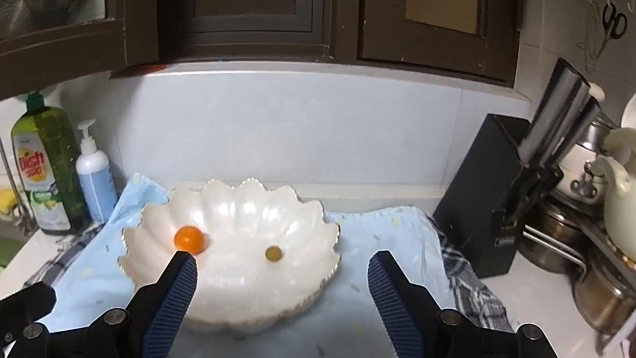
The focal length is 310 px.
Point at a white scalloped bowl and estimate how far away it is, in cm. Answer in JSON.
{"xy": [303, 277], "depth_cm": 37.0}
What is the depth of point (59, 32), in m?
0.292
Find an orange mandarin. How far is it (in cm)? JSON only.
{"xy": [189, 239], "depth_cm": 41.3}
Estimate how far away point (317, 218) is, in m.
0.431
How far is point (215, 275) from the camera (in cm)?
39.2
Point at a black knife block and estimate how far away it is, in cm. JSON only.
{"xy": [493, 192], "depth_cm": 34.1}
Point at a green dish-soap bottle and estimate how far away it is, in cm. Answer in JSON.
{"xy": [46, 167], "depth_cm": 38.3}
